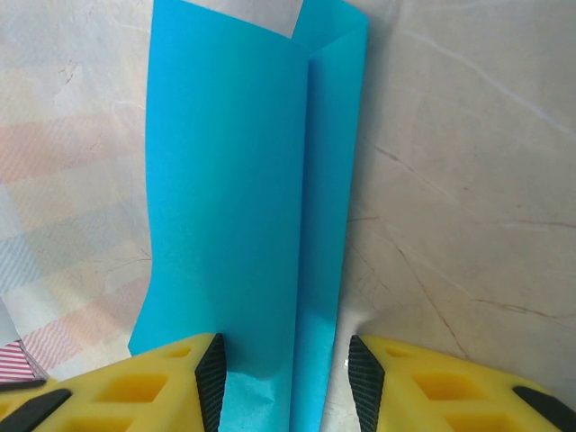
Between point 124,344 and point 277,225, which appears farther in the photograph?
point 124,344

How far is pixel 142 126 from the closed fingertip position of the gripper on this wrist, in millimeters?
86

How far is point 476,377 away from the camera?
6.6 cm

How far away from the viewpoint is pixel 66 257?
0.23 m

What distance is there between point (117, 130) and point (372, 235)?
10.4 centimetres

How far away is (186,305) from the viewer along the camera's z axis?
89 millimetres

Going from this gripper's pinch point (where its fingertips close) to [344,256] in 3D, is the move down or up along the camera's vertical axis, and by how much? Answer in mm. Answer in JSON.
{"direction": "up", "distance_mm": 26}

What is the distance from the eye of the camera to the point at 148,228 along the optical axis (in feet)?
0.47

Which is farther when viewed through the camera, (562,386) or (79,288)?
(79,288)

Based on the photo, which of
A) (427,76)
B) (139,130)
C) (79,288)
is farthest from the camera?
(79,288)

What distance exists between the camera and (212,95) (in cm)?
6.8

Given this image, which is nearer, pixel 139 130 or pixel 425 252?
pixel 425 252

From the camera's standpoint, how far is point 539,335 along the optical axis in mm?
62

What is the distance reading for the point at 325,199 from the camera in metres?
0.07

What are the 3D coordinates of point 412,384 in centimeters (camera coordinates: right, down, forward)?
(2.4, 3.1, 6.4)

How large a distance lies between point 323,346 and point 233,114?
61 millimetres

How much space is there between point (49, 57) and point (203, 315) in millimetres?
133

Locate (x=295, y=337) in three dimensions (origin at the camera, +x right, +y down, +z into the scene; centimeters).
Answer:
(0.3, 3.1, 9.1)

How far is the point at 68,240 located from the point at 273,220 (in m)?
0.19

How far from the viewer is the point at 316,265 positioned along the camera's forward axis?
3.23 inches

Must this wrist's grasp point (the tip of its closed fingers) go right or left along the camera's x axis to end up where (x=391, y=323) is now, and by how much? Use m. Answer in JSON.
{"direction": "right", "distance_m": 0.024}

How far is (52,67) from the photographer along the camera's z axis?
0.15 meters

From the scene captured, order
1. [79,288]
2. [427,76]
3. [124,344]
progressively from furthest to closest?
[79,288] > [124,344] > [427,76]

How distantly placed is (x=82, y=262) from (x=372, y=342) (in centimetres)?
19.7

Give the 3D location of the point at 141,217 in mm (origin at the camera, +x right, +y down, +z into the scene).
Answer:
(-58, 0, 143)

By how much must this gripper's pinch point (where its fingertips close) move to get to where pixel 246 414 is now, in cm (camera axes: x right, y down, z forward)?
(-1.2, 2.0, 0.5)

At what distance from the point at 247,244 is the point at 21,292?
452 mm
